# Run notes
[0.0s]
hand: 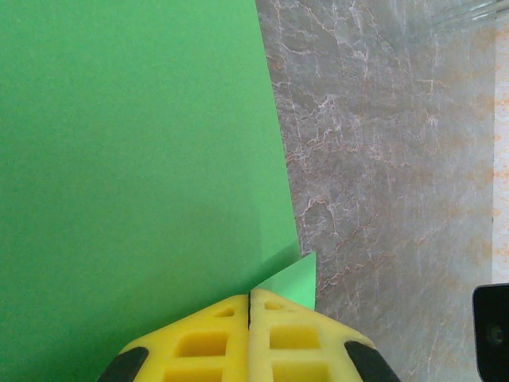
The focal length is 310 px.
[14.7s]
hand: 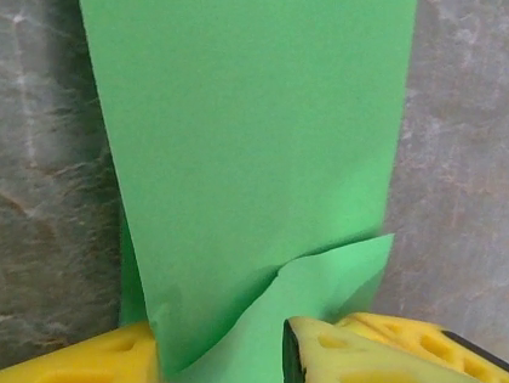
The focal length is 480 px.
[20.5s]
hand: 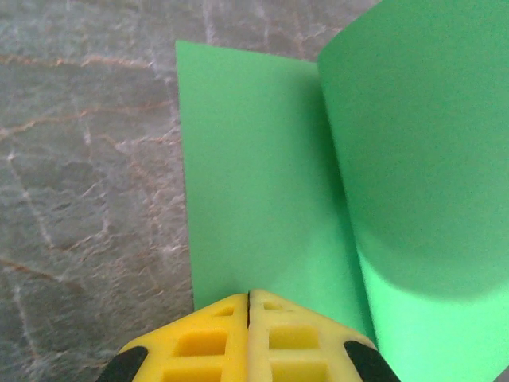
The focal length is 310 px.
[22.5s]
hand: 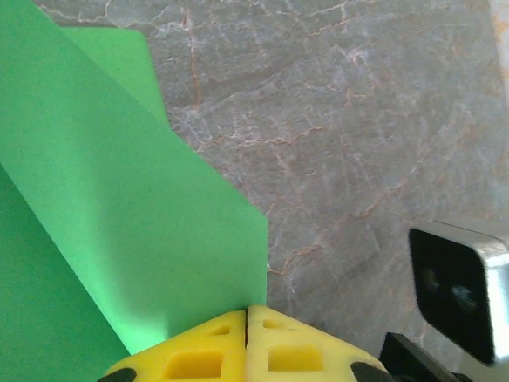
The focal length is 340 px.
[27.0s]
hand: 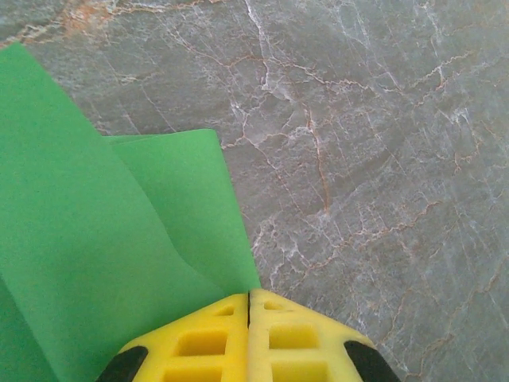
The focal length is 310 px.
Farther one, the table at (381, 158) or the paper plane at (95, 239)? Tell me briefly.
the table

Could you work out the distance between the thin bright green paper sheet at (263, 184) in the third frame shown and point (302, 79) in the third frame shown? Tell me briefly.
That's roughly 4.1 cm.

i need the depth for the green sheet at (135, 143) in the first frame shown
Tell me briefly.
7.4 cm or so.

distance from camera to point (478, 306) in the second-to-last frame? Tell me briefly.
Its depth is about 11.0 cm.

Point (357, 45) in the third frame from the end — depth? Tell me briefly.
It's about 7.9 cm away.

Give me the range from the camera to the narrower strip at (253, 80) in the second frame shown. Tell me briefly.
Its depth is about 10.2 cm.

